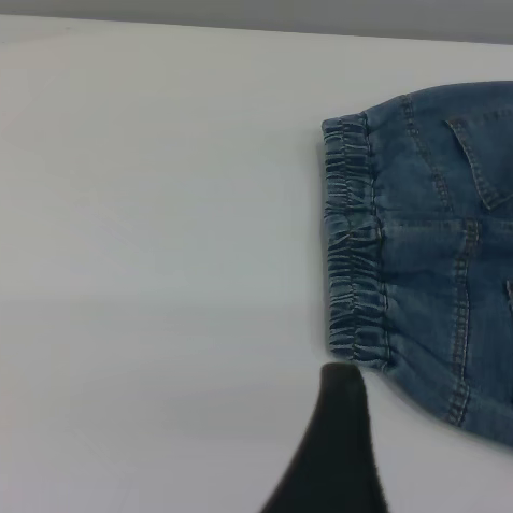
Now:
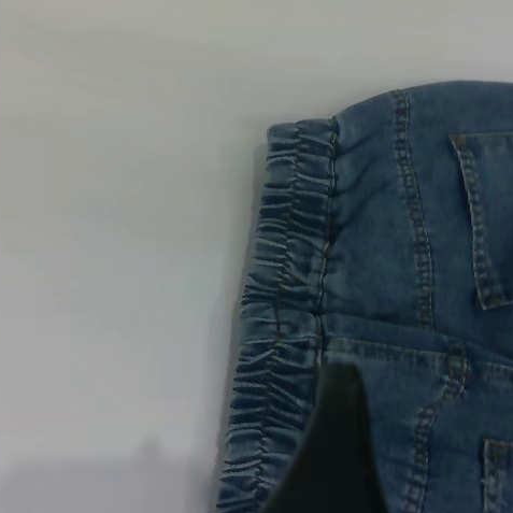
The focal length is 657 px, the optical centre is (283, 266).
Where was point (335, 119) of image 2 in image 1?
[363, 112]
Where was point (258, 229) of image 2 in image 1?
[327, 178]
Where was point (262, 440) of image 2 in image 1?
[352, 284]
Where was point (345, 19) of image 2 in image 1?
[359, 66]
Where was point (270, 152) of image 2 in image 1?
[325, 134]
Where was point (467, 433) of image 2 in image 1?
[492, 277]
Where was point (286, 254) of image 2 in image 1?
[347, 188]
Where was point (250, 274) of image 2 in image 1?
[326, 202]
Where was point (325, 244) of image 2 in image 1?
[371, 180]
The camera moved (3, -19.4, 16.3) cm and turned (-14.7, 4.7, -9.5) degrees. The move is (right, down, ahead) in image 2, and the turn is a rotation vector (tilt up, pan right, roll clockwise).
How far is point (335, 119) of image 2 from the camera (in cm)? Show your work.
In image 1: (363, 112)
Lens distortion: small
Corrected for the turn = (363, 112) rotated by (14.7, -4.7, 9.5) degrees = (355, -66)
Disparity in y = -66 - 119 = -185 px
Pixels from centre = -66 - 266 = -332 px
Depth = (focal length × move down - pixels from centre × move ahead) / disparity = (657 × (-19.4) - (-332) × 16.3) / (-185) = (-12745.8 - (-5411.6)) / (-185) = -7334.2 / (-185) = 39.6 cm
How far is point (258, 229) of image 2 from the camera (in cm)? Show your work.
In image 1: (327, 178)
Lens distortion: small
Corrected for the turn = (327, 178) rotated by (14.7, -4.7, 9.5) degrees = (304, 2)
Disparity in y = 2 - 229 = -227 px
Pixels from centre = 2 - 266 = -264 px
Depth = (focal length × move down - pixels from centre × move ahead) / disparity = (657 × (-19.4) - (-264) × 16.3) / (-227) = (-12745.8 - (-4303.2)) / (-227) = -8442.6 / (-227) = 37.2 cm
